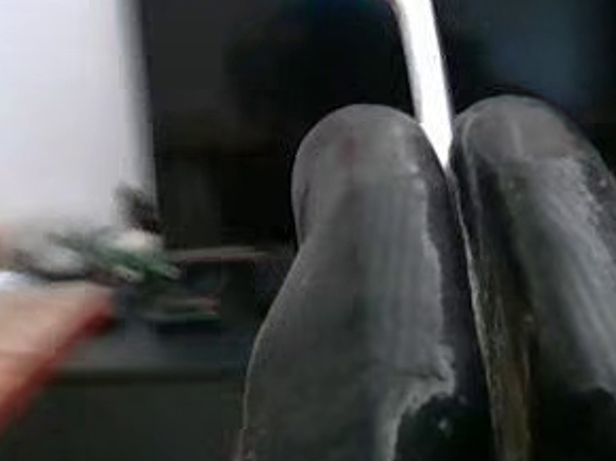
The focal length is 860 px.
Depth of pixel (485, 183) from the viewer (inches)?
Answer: 3.0
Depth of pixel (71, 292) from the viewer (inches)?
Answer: 34.0
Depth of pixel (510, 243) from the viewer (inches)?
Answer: 2.8
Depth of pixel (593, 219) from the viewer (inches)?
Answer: 2.7
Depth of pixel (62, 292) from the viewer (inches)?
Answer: 34.1
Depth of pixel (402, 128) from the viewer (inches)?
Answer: 3.4
